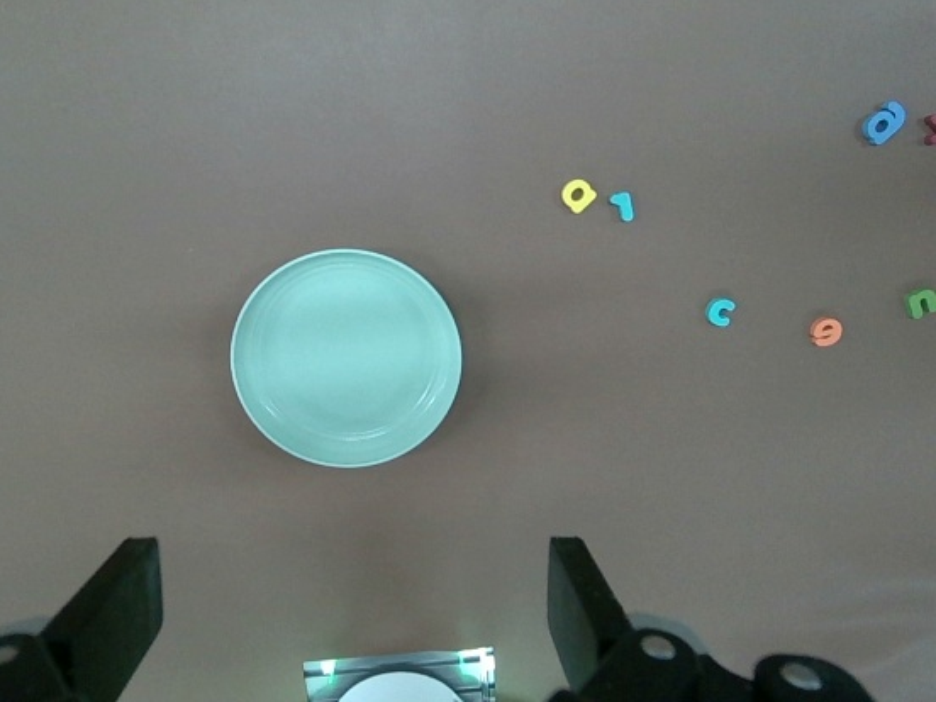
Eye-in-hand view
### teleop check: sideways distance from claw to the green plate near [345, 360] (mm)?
38 mm left or so.

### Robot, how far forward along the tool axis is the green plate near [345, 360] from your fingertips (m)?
Estimated 0.419 m.

